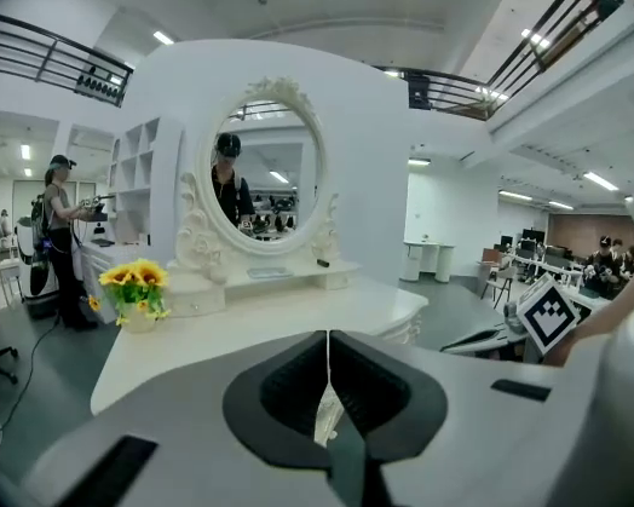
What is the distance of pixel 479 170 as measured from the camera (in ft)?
9.621

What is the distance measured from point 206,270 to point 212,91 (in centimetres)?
167.8

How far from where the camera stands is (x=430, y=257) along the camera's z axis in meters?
3.358

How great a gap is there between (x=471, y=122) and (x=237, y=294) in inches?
144.79

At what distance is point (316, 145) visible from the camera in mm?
728

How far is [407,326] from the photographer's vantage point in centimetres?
55.9

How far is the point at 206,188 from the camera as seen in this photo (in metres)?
0.511

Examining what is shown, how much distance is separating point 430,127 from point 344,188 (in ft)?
8.107

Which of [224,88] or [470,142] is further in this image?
[470,142]

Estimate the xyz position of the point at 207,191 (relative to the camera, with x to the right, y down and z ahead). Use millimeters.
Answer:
(-349, -193, 516)

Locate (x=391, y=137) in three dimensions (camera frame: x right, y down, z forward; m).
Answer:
(0.460, -0.725, 0.963)

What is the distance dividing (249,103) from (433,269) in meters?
4.035

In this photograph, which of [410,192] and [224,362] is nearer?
[224,362]

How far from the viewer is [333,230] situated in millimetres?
841

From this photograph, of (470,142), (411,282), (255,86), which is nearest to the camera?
(255,86)

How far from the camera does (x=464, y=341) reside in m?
0.210

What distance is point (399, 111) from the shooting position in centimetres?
92.9
